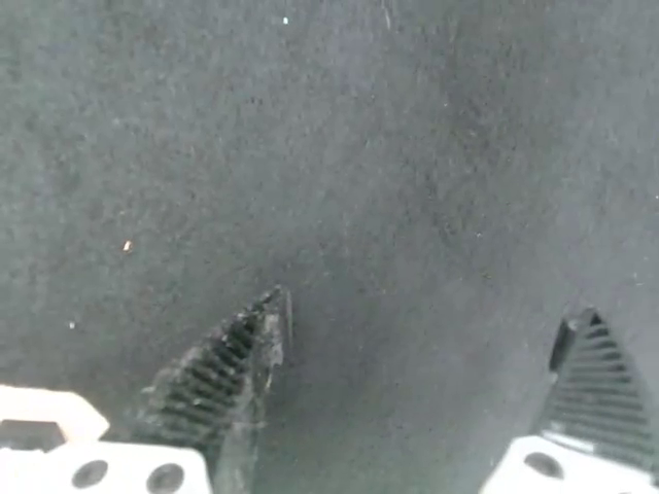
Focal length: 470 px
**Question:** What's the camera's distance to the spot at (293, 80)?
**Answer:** 11.9 centimetres

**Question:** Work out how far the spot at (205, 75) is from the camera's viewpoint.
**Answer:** 11.2 centimetres

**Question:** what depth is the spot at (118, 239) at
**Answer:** 11.6 centimetres

